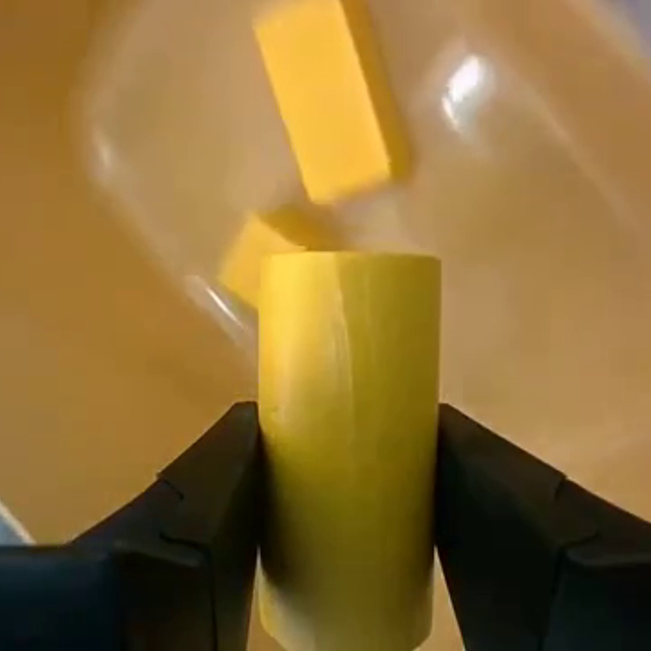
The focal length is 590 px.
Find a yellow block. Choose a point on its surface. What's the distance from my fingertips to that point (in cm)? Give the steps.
Where the fingertips would meet: pixel (348, 433), depth ≈ 11.0 cm
Yellow block: pixel (315, 33), depth ≈ 17.4 cm
Forward = object depth - fingertip depth = 17.4 - 11.0 = 6.4 cm
Right of the fingertips ≈ -0.4 cm
Down from the fingertips ≈ -10.8 cm
Total distance = √(forward² + right² + down²) = √(6.4² + (-0.4)² + (-10.8)²) = 12.6 cm
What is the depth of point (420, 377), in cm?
8.7
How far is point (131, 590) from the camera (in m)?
0.039
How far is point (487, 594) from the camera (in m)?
0.077
